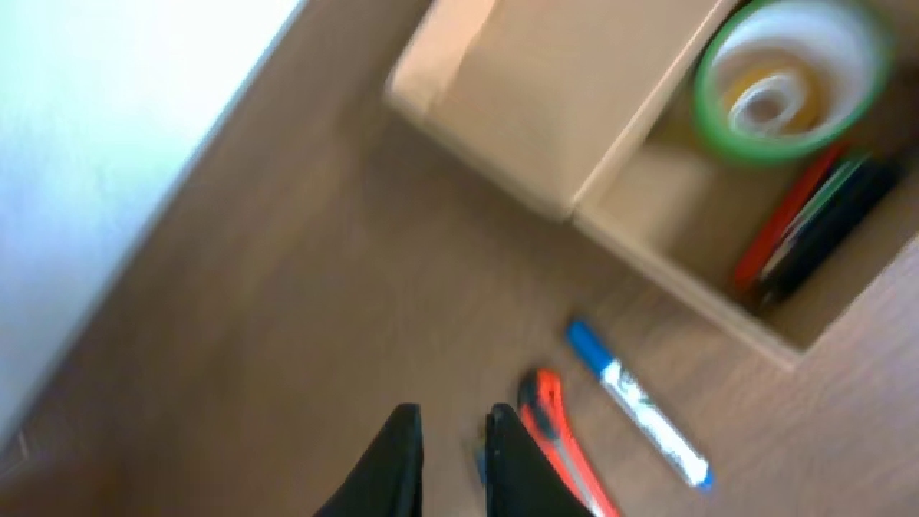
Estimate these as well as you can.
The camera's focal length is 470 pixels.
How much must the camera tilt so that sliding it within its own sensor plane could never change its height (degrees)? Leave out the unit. 19
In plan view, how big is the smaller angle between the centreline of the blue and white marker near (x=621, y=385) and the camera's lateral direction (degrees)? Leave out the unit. 48
